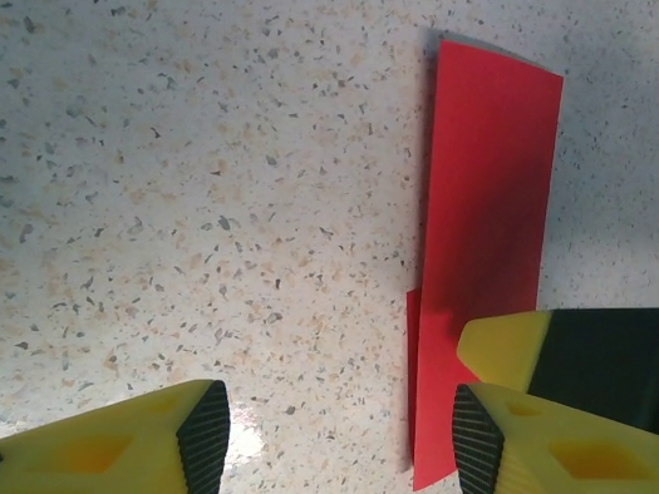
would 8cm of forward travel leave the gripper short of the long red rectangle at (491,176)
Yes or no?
Yes.

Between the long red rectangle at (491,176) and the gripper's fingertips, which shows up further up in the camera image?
The long red rectangle at (491,176).

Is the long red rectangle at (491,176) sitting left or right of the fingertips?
Right.

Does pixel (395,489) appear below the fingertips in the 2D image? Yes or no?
Yes.

